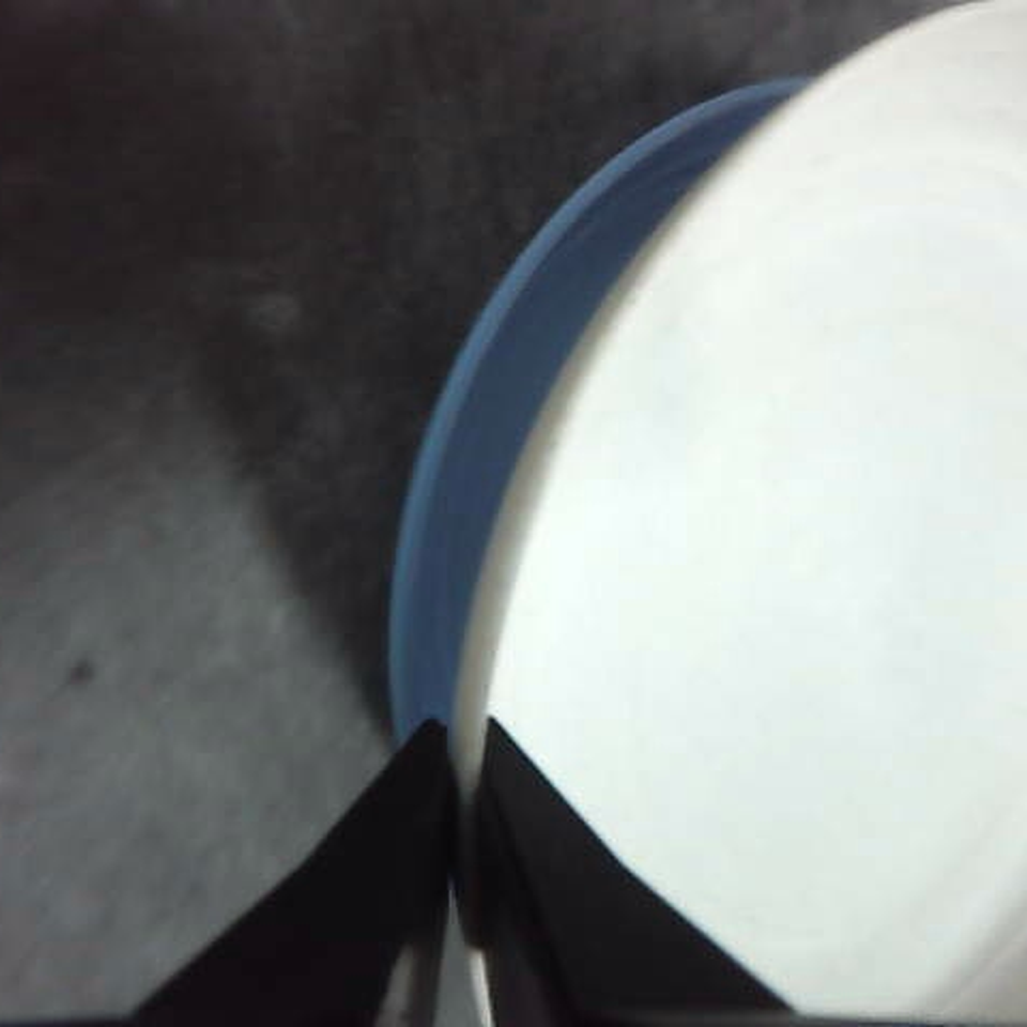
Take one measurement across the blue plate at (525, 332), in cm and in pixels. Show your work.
Actual span ≈ 12.7 cm
Edges: (389, 652), (690, 109)
Span in pixels = √((690 - 389)² + (652 - 109)²) = 621 px
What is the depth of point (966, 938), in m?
0.207
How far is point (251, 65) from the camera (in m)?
0.163
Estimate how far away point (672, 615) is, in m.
0.143
